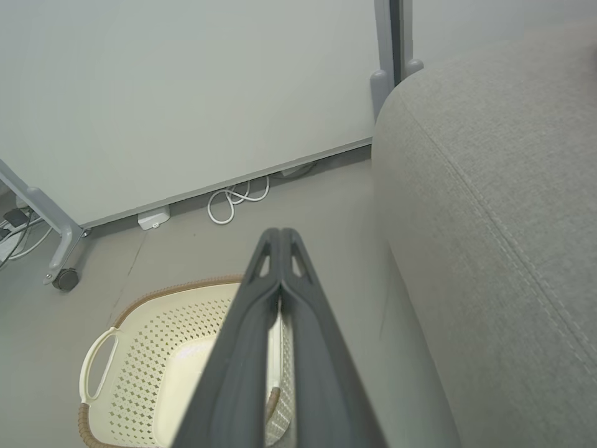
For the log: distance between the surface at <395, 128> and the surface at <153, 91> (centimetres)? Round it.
Best guess: 55 cm.

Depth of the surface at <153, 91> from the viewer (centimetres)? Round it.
Roughly 65 cm.

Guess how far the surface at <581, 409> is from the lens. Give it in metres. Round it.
0.15 m.

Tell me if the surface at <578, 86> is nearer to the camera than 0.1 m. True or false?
False.

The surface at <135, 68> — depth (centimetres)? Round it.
Approximately 61 cm.

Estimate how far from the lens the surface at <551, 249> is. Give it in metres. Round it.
It's 0.19 m away.

